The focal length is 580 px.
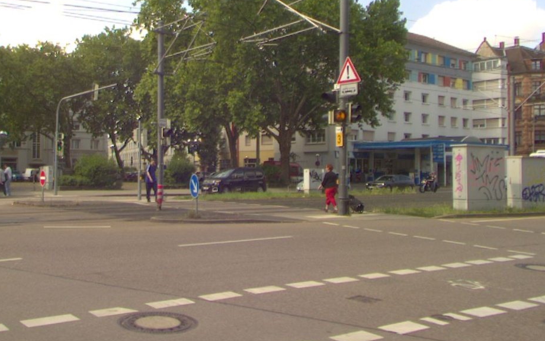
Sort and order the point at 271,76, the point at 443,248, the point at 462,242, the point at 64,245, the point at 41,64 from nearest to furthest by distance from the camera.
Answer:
the point at 64,245
the point at 443,248
the point at 462,242
the point at 271,76
the point at 41,64

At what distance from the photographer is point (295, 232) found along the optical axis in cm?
1375

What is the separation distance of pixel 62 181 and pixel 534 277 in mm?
33888

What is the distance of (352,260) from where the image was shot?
405 inches

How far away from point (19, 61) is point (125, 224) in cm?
5924

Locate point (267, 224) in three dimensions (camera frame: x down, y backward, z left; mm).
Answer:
(1302, -14935, 179)

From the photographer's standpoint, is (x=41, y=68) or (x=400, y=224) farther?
(x=41, y=68)

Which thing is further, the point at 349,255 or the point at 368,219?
the point at 368,219

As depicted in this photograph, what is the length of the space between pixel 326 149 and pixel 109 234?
63.1 metres

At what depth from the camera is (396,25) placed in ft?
174

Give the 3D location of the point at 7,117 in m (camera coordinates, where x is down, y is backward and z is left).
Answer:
(-6.40, -68.44, 33.06)

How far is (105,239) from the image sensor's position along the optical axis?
11306 millimetres

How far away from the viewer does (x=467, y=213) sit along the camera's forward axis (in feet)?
63.6

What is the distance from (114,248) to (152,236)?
1.79 meters

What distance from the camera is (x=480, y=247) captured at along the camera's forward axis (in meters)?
12.7

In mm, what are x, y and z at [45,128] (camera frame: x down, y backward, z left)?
(-5221, -72859, 29836)

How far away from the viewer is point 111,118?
251ft

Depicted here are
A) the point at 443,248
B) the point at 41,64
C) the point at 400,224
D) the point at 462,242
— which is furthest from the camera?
the point at 41,64

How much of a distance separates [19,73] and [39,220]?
5844 centimetres

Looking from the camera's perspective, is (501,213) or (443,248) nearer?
(443,248)

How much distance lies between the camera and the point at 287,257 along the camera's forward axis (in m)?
10.1

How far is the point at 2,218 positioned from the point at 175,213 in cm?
522

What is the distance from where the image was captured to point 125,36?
7463 cm
